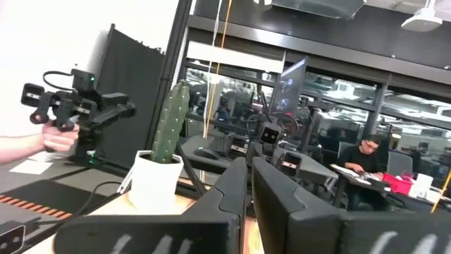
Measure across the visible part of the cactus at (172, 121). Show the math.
Physical size ~ 6.3 cm
Edge pixels: (159, 118), (181, 124)
Apparent size = sqrt((181 - 159)**2 + (124 - 118)**2) = 23 px
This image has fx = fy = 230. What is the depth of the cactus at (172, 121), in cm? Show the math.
Depth = focal length * physical size / apparent size = 230 * 6.3 / 23 = 63.0 cm
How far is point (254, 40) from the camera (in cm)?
347.6
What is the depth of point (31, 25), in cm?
199.1
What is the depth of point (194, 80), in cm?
367.8
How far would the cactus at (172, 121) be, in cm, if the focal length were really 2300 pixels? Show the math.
Depth = focal length * physical size / apparent size = 2300 * 6.3 / 23 = 630.0 cm
